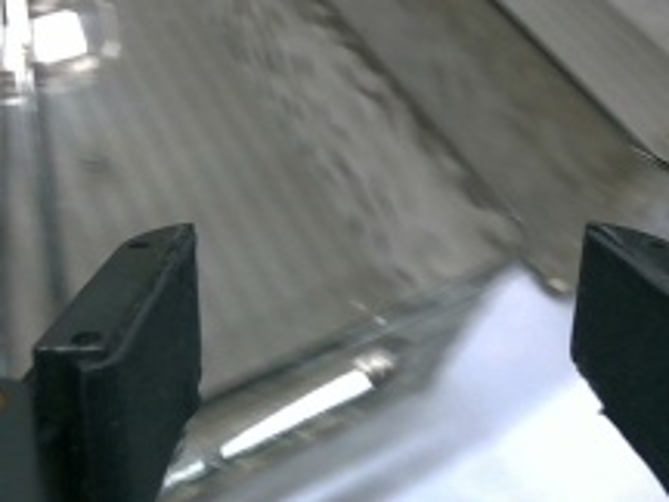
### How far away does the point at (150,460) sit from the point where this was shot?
roughly 77 millimeters

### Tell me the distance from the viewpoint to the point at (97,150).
roughly 256 millimeters

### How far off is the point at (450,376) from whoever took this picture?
roughly 225 millimeters

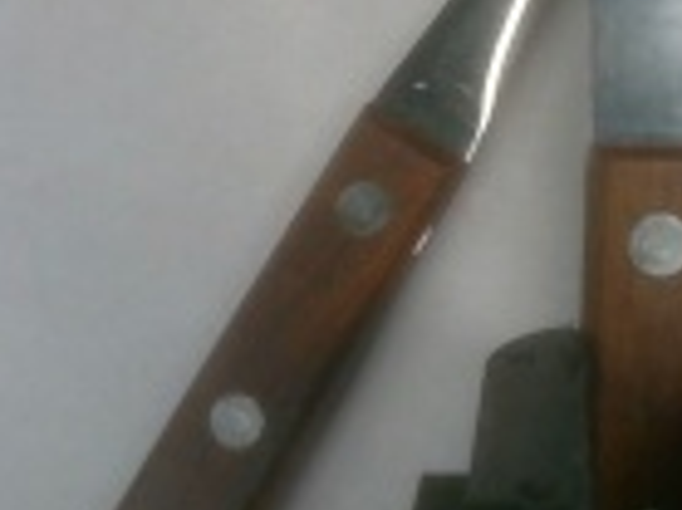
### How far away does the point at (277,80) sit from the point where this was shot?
roughly 132 millimeters

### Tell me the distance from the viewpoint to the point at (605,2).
roughly 90 millimeters

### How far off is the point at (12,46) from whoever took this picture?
roughly 138 millimeters

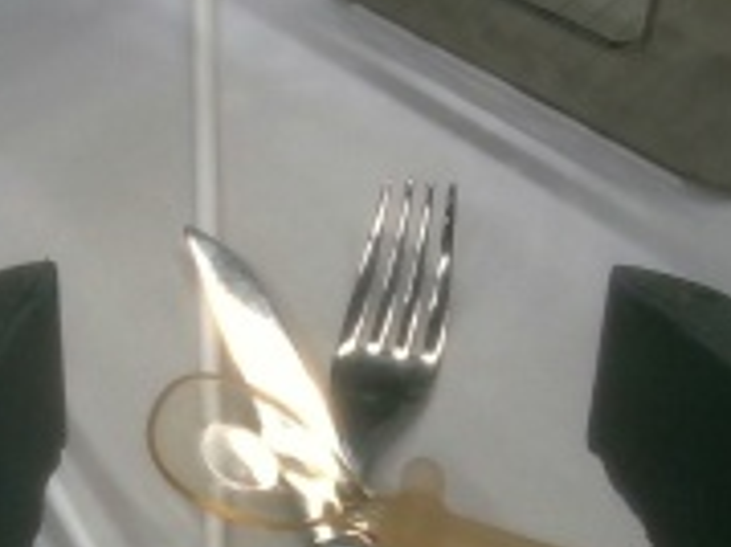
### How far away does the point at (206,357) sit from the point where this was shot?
roughly 215 millimeters

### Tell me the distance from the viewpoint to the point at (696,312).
roughly 89 millimeters

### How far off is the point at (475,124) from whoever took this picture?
roughly 261 millimeters

